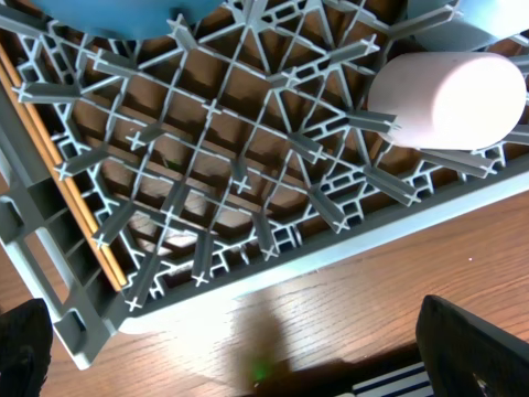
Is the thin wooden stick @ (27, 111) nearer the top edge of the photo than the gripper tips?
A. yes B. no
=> A
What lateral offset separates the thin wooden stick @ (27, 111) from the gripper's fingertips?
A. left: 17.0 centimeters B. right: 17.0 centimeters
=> A
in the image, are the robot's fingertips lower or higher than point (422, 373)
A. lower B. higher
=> B
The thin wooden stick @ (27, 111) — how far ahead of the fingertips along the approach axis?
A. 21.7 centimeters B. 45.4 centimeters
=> A
